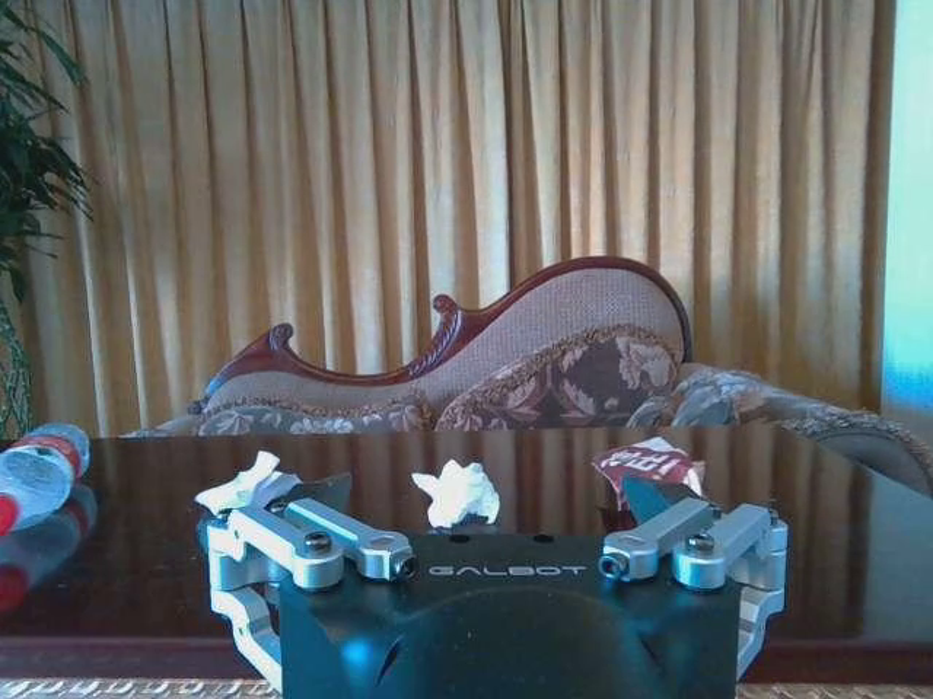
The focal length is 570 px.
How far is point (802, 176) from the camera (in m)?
2.360
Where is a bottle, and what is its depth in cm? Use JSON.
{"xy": [37, 459], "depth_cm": 50.3}
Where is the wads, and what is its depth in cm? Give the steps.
Location: (455, 494)
Endpoints: (428, 508), (493, 483)
Size in pixels = sqrt((493 - 428)**2 + (508 - 483)**2) = 70 px
Real size ~ 5.8 cm
Depth = focal length * real size / size in pixels = 570 * 5.8 / 70 = 47.2 cm
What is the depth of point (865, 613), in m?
0.325
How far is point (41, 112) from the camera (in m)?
2.113
